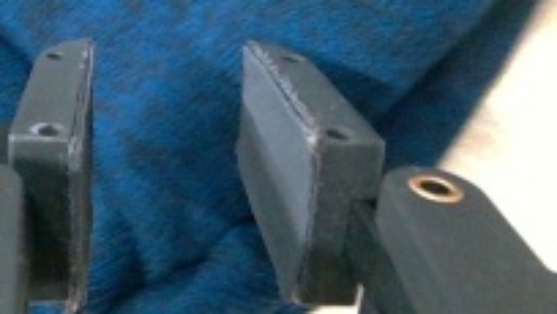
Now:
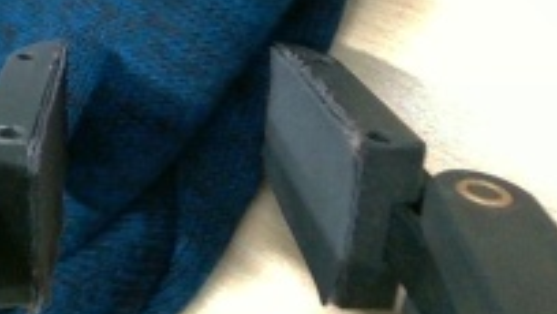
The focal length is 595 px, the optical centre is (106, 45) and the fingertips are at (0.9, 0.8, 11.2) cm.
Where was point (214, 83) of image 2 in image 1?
[419, 65]
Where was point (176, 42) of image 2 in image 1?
[382, 23]
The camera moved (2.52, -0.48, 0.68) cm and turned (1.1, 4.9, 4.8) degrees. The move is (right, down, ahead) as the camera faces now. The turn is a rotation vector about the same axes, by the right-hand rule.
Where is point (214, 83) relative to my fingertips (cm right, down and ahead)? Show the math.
In image 1: (419, 65)
Lens distortion: small
Without the rotation = (419, 65) rotated by (-1.1, -4.9, -4.8) degrees = (358, 52)
Parallax in x = 358 - 214 = 144 px
Pixels from centre = 358 - 106 = 252 px
Depth = (focal length × move right - pixels from centre × move ahead) / parallax = (595 × 2.52 - 252 × 0.68) / 144 = (1499.4 - 171.36) / 144 = 1328.04 / 144 = 9.2 cm
Right of the camera = (x - centre x) × depth / focal length = (214 - 106) × 9.2 / 595 = 1.7 cm
Down from the camera = (y - centre y) × depth / focal length = (83 - 45) × 9.2 / 595 = 0.6 cm
From the fingertips = (right, down, depth) - fingertips = (1.7, 0.6, 9.2) - (0.9, 0.8, 11.2) = (0.8, -0.2, -2.0) cm
Between the fingers? yes
